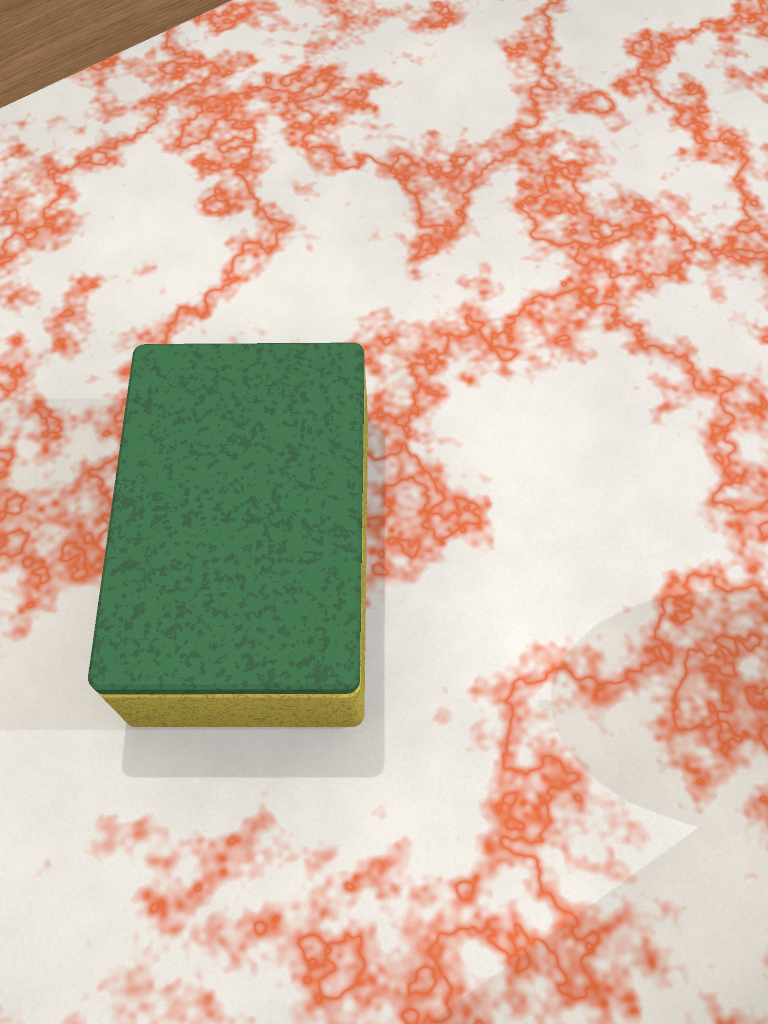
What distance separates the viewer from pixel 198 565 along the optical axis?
255 mm

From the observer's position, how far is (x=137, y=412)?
27.6 centimetres

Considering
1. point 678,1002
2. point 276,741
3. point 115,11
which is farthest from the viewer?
point 115,11

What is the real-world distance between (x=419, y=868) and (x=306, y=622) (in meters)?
0.07

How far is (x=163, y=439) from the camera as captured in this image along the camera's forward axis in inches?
10.69

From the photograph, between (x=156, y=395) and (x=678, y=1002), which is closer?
(x=678, y=1002)

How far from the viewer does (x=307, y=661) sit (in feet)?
0.80

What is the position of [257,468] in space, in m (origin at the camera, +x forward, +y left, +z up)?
(0.267, 0.034, 0.012)

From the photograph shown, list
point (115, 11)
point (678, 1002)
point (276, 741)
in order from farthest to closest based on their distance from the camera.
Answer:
point (115, 11) > point (276, 741) > point (678, 1002)

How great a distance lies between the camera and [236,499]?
263 mm

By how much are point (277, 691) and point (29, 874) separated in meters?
0.09

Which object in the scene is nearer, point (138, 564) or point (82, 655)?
point (138, 564)

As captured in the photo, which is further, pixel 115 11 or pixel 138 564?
pixel 115 11

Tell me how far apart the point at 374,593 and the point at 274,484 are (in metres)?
0.05

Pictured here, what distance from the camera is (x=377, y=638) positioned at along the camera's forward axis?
287 millimetres

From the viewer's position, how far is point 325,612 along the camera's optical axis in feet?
0.82

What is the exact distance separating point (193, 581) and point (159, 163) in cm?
19.1

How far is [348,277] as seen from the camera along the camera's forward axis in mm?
345

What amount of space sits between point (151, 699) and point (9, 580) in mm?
76

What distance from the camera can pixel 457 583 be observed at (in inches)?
11.57

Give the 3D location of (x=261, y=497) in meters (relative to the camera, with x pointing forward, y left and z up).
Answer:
(0.263, 0.032, 0.004)

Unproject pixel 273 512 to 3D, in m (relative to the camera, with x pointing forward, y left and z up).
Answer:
(0.261, 0.029, 0.000)

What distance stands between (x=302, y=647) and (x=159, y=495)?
0.06 m
